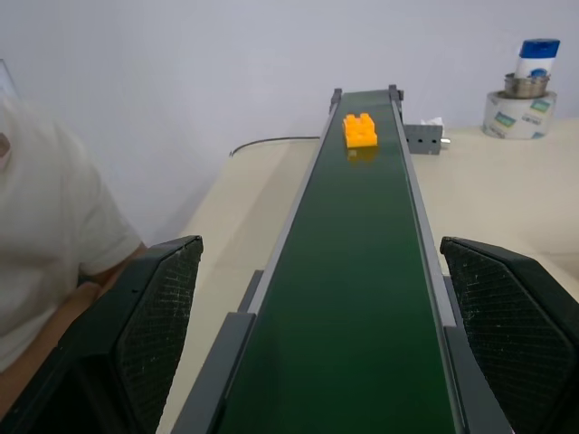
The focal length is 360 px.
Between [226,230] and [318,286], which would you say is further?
[226,230]

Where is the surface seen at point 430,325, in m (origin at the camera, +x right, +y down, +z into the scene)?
(0.056, 0.043, 0.143)

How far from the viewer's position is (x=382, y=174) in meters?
0.287

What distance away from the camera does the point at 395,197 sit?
0.818ft

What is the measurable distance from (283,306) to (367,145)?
239 mm

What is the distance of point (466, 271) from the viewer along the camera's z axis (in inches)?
3.63

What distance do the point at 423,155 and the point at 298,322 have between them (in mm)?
441

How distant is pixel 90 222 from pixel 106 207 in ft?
0.116

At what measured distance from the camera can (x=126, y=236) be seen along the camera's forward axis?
2.081 feet

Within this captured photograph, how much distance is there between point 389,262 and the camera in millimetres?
184

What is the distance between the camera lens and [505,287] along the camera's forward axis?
2.93 inches

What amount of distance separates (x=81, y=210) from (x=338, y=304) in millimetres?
529

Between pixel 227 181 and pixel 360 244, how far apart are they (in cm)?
37.3

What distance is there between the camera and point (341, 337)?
0.143 metres

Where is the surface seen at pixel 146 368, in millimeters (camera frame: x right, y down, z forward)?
(-27, 27, 65)

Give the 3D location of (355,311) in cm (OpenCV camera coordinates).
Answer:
(2.8, 4.0, 15.5)

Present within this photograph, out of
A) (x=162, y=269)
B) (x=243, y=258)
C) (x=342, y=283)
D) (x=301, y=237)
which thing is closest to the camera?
(x=162, y=269)

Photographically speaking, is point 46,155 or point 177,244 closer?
point 177,244

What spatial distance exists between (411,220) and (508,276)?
150 mm

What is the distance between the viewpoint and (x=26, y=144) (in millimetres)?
469

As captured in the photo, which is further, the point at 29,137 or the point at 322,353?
the point at 29,137

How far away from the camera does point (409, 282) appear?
0.168 metres

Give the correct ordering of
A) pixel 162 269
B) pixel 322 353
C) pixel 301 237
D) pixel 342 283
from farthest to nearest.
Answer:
pixel 301 237
pixel 342 283
pixel 322 353
pixel 162 269
